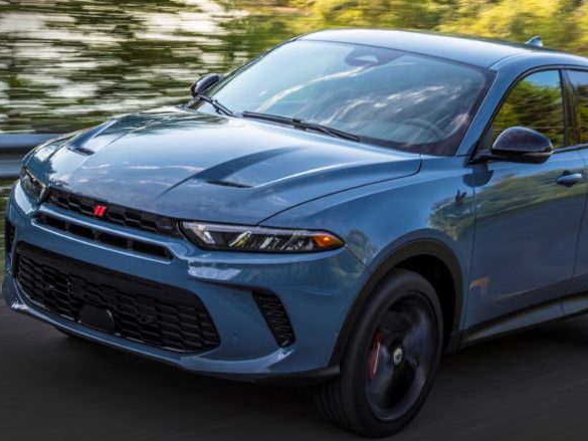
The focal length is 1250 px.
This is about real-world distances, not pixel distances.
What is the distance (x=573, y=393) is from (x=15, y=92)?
198 inches

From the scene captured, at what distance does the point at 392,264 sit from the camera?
16.1ft

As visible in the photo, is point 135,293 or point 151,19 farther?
point 151,19

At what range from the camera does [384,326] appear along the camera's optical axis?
503cm

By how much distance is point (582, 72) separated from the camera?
659 cm

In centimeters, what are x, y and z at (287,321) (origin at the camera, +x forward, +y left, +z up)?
(464, 2, -38)

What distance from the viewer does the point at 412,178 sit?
5145 mm

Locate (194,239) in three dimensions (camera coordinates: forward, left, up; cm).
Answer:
(461, 37, -7)

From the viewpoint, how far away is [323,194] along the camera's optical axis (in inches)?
188

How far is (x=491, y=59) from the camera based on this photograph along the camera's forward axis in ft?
19.7

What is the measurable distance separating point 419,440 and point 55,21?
5.36m

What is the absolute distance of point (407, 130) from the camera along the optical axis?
5.58 m

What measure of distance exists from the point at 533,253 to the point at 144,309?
1979 mm

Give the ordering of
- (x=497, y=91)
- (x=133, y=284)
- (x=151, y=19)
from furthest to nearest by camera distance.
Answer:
(x=151, y=19) → (x=497, y=91) → (x=133, y=284)

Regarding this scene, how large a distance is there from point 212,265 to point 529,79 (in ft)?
7.29

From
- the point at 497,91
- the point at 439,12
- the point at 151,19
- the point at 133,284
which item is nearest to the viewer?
the point at 133,284

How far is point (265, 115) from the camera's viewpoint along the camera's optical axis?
19.2 ft

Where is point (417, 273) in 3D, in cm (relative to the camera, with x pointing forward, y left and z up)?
(517, -51, -22)

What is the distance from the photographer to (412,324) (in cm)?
517

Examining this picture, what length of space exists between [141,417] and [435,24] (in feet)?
33.8

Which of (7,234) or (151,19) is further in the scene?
(151,19)

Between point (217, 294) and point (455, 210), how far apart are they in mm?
1199

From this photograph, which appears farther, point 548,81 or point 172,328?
point 548,81
